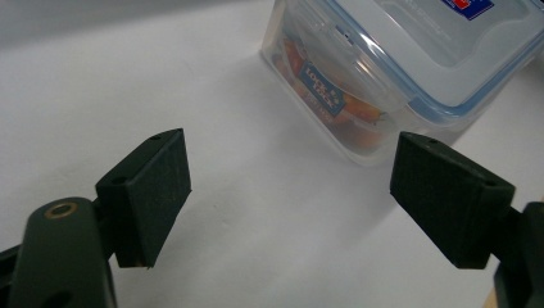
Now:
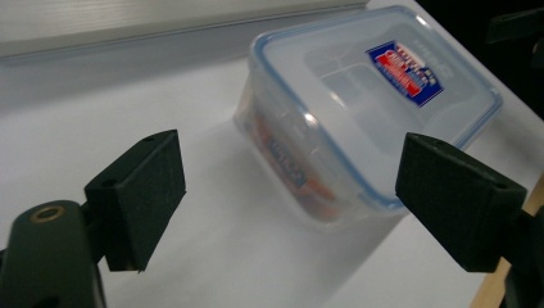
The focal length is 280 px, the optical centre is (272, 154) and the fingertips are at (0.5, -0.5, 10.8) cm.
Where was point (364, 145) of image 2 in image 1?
[413, 52]
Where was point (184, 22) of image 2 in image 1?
out of view
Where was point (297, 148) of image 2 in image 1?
[335, 65]
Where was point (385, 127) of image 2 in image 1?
[435, 36]
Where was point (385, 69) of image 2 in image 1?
out of view
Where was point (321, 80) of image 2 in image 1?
out of view
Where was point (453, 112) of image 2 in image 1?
[506, 28]
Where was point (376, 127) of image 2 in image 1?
[425, 36]
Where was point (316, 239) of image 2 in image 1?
[354, 175]
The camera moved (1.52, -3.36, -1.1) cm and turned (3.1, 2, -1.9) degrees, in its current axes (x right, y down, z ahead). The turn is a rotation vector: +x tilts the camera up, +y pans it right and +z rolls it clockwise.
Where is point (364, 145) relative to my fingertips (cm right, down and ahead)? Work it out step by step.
In image 1: (413, 52)
Lens distortion: small
With the camera's turn undone = (413, 52) rotated by (-3.1, -2, 1.9) degrees = (402, 75)
Disparity in y = 75 - 145 = -70 px
Pixels from centre = 75 - 154 = -79 px
Depth = (focal length · move down - pixels from centre · move ahead) / disparity = (280 · (-3.36) - (-79) · (-1.1)) / (-70) = (-940.8 - 86.9) / (-70) = -1027.7 / (-70) = 14.7 cm
Right of the camera = (x - centre x) · depth / focal length = (364 - 272) · 14.7 / 280 = 4.8 cm
Down from the camera = (y - centre y) · depth / focal length = (145 - 154) · 14.7 / 280 = -0.5 cm
Offset = (right, down, depth) - fingertips = (4.8, -0.5, 14.7) - (0.5, -0.5, 10.8) = (4.3, 0.0, 3.9) cm
Between the fingers? no
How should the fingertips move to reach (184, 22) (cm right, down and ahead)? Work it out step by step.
In image 1: out of view, so can't triangulate
Depth by eye ≈ 22.7 cm
Right of the camera = (x - centre x) · depth / focal length = (184 - 272) · 22.7 / 280 = -7.1 cm
Down from the camera = (y - centre y) · depth / focal length = (22 - 154) · 22.7 / 280 = -10.7 cm
Offset = (right, down, depth) - fingertips = (-7.1, -10.7, 22.7) - (0.5, -0.5, 10.8) = (-7.6, -10.2, 11.9) cm
Between the fingers? no
